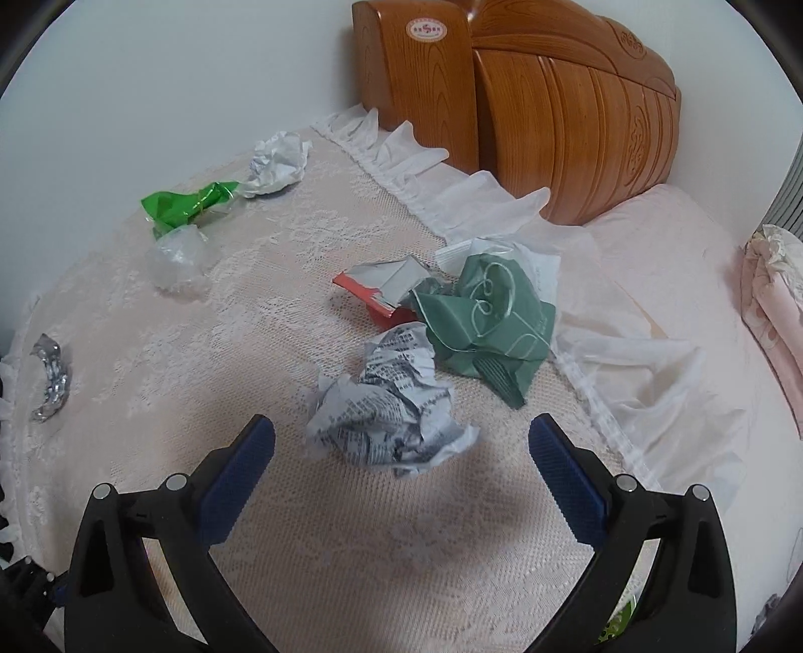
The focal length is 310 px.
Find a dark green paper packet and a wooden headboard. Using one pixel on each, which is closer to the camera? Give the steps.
Dark green paper packet: at (489, 325), depth ~ 13.9 cm
Wooden headboard: at (539, 94), depth ~ 35.4 cm
Depths: 13.9 < 35.4
Answer: dark green paper packet
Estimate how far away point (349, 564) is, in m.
0.111
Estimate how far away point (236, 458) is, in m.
0.080
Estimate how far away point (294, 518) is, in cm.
12.3
